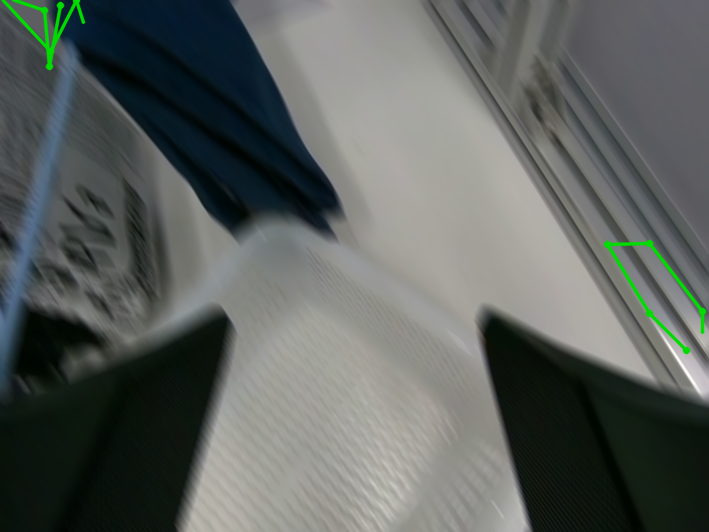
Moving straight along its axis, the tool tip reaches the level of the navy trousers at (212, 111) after 11.9 centimetres.
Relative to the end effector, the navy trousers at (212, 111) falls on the left.
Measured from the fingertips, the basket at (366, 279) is 16.9 centimetres away.
